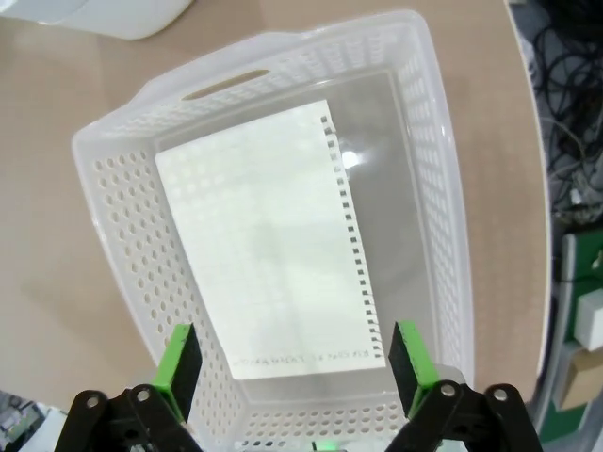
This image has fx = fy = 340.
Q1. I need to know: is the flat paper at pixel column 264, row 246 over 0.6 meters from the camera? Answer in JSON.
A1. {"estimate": false}

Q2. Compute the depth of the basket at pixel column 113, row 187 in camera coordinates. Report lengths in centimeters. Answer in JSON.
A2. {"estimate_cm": 20.4}

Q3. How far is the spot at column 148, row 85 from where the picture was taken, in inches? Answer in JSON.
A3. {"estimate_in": 6.1}

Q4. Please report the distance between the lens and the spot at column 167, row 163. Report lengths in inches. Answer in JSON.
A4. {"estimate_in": 9.7}

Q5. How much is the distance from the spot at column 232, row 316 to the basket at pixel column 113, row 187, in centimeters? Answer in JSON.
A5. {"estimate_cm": 14.2}

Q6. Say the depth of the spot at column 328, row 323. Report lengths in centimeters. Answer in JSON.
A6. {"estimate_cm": 26.4}

